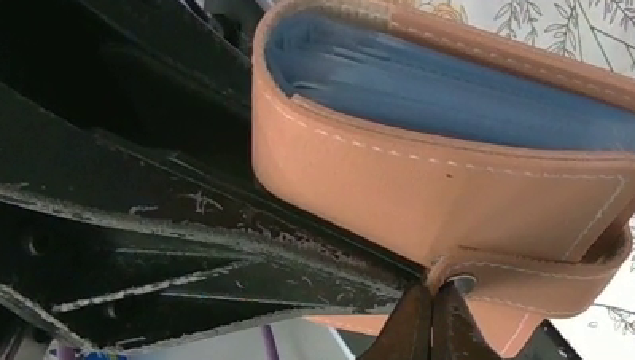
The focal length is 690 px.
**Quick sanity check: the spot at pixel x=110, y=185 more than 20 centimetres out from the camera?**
No.

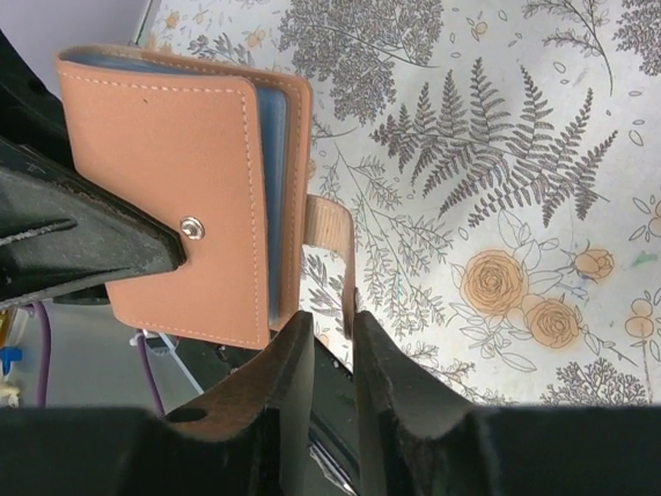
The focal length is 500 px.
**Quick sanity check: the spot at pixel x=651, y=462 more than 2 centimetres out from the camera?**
Yes.

